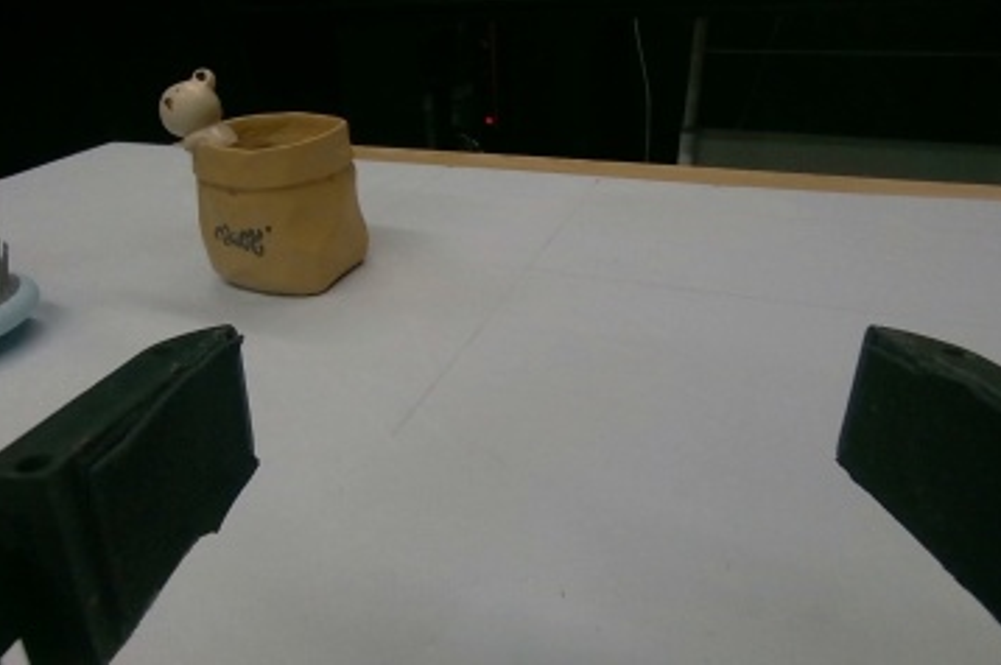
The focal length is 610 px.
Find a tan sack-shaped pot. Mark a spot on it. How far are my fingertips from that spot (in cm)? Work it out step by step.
Where the fingertips would meet: at (541, 376), depth ≈ 11.2 cm
Tan sack-shaped pot: at (283, 224), depth ≈ 28.8 cm
Ahead = object depth - fingertip depth = 28.8 - 11.2 = 17.6 cm
Right of the fingertips ≈ -10.8 cm
Down from the fingertips ≈ -5.9 cm
Distance = √(ahead² + right² + down²) = √(17.6² + (-10.8)² + (-5.9)²) = 21.5 cm
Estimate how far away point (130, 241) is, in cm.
38.8
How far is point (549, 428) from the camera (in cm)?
21.6
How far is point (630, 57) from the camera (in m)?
1.599
